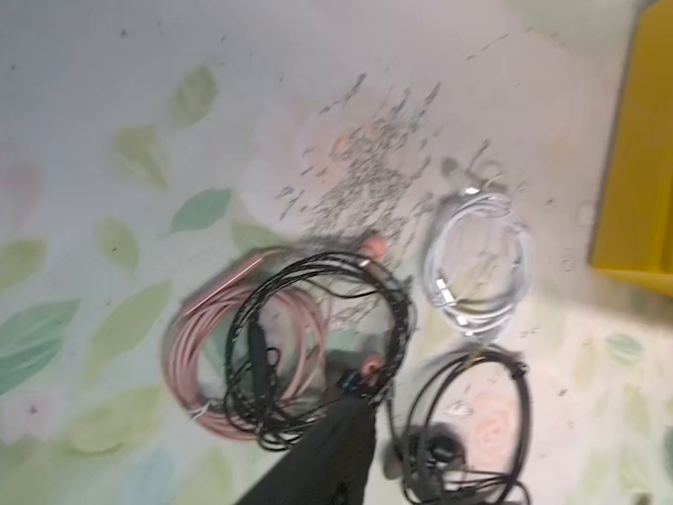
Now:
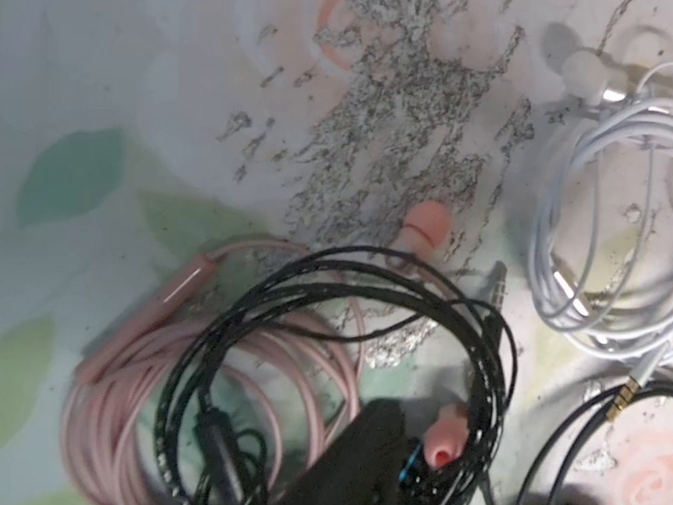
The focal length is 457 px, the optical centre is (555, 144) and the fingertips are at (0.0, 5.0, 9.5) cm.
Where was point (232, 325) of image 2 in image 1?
[274, 282]
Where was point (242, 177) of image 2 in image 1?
[283, 217]
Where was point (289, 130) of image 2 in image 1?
[310, 196]
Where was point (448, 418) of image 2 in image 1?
[374, 357]
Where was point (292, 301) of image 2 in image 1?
[306, 273]
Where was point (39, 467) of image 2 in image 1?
[144, 367]
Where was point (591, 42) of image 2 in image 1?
[464, 166]
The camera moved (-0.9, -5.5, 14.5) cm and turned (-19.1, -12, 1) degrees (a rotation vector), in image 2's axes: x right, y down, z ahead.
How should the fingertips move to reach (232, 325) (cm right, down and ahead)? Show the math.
Match in image 1: (274, 282)
Lens distortion: small
Without the rotation = (274, 282) rotated by (19.1, 12, -1) degrees = (402, 123)
Disparity in y = 123 − 325 = -202 px
Pixels from centre = 123 − 144 = -21 px
Depth = (focal length × move down − pixels from centre × move ahead) / disparity = (457 × (-5.5) − (-21) × 14.5) / (-202) = (-2513.5 − (-304.5)) / (-202) = -2209 / (-202) = 10.9 cm
Right of the camera ≈ -7.7 cm
Down from the camera ≈ 4.0 cm
Offset = (right, down, depth) − fingertips = (-7.7, 4.0, 10.9) − (0.0, 5.0, 9.5) = (-7.7, -1.0, 1.4) cm
Is that point where the fingertips would close? no
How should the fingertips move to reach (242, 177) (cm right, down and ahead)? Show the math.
Match in image 1: (283, 217)
Lens distortion: small
Without the rotation = (283, 217) rotated by (19.1, 12, -1) degrees = (400, 67)
Disparity in x = 400 − 242 = 158 px
Pixels from centre = 400 − 555 = -155 px
Depth = (focal length × move right − pixels from centre × move ahead) / disparity = (457 × (-0.9) − (-155) × 14.5) / 158 = (-411.3 − (-2247.5)) / 158 = 1836.2 / 158 = 11.6 cm
Right of the camera = (x − centre x) × depth / focal length = (242 − 555) × 11.6 / 457 = -7.9 cm
Down from the camera = (y − centre y) × depth / focal length = (177 − 144) × 11.6 / 457 = 0.8 cm
Offset = (right, down, depth) − fingertips = (-7.9, 0.8, 11.6) − (0.0, 5.0, 9.5) = (-7.9, -4.2, 2.1) cm
Is that point where the fingertips would close? no
